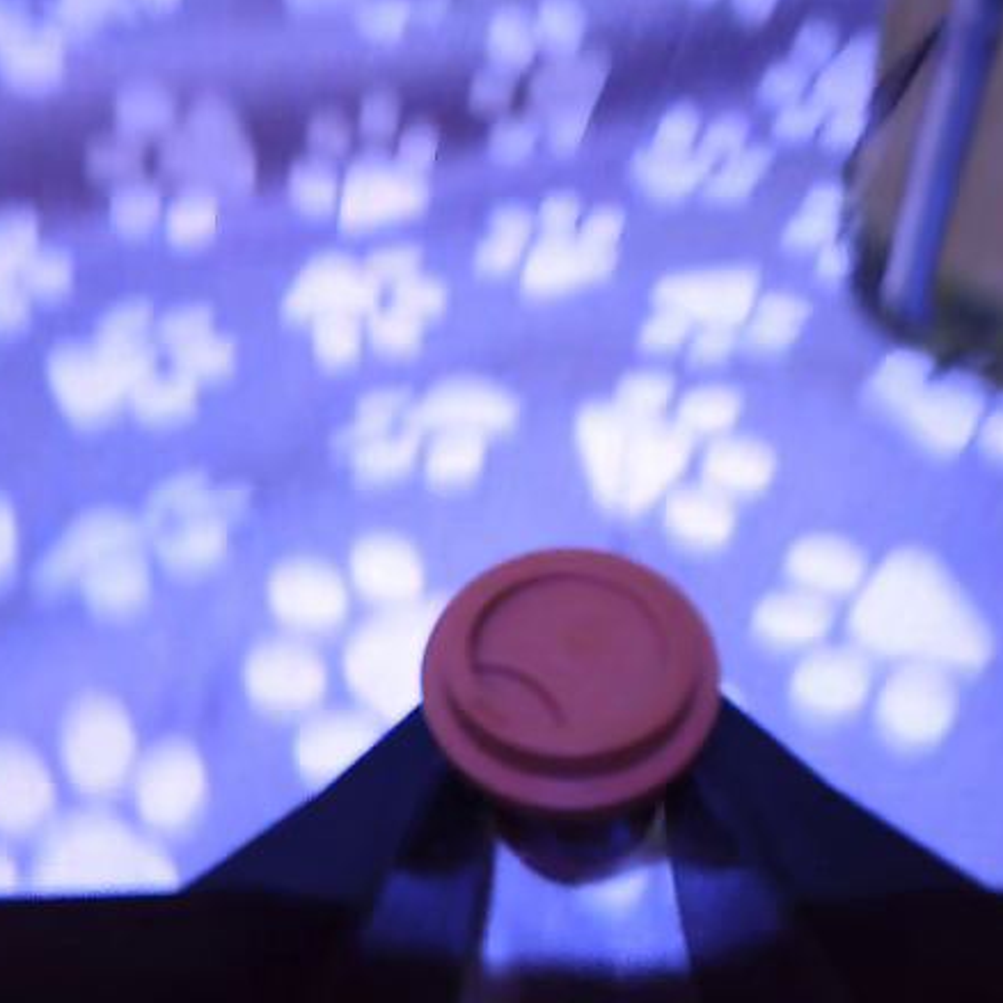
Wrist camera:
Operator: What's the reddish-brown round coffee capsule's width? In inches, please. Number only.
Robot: 1.1
